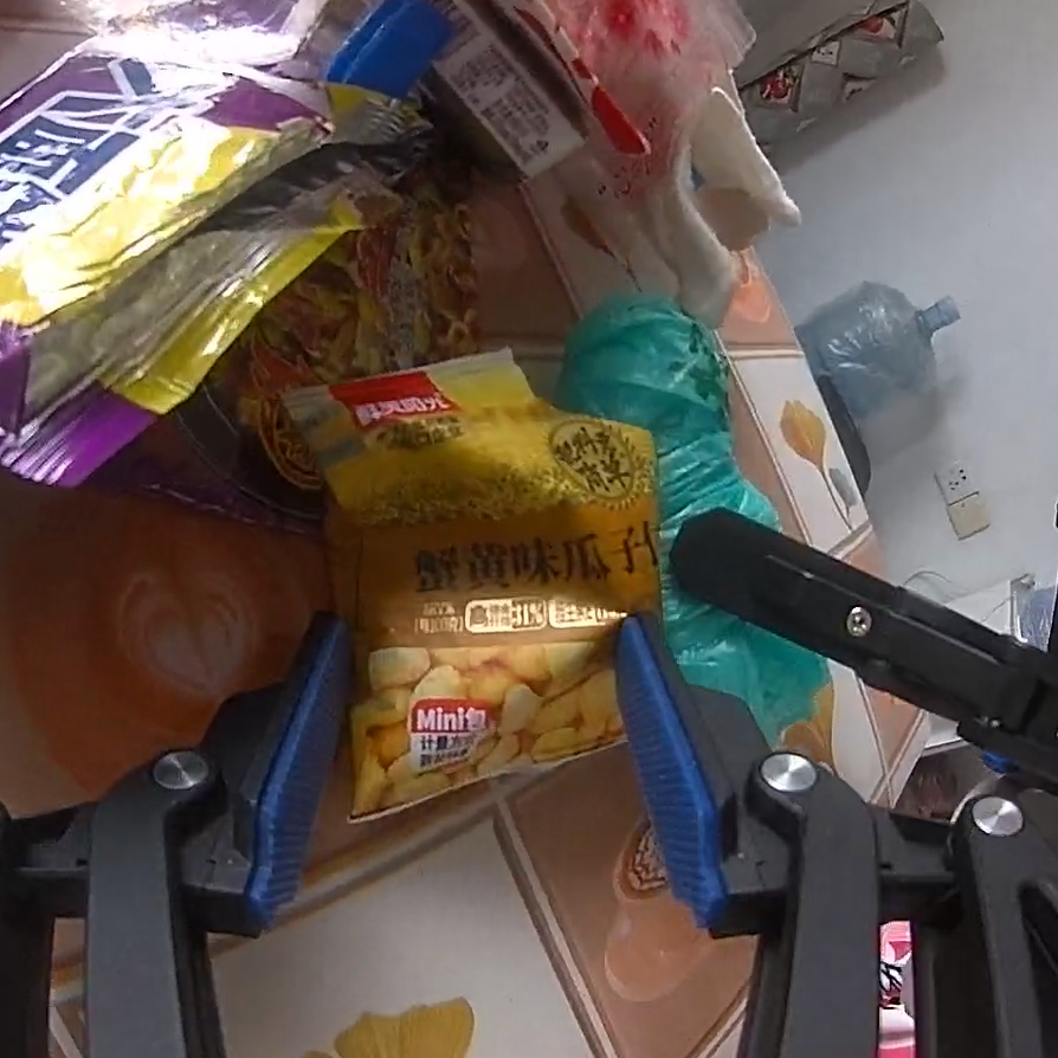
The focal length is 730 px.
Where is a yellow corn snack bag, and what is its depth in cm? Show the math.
Pixel: (488, 520)
Edge pixels: (338, 600), (656, 547)
Span in the image = sqrt((656 - 338)^2 + (600 - 547)^2) = 322 px
Actual span: about 5.3 cm
Distance = focal length * actual span / span in the image = 730 * 5.3 / 322 = 12.0 cm
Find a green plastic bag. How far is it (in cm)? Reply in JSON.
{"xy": [639, 365], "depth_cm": 16.7}
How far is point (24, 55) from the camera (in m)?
0.14
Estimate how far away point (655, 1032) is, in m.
0.15
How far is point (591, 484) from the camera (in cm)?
11.9
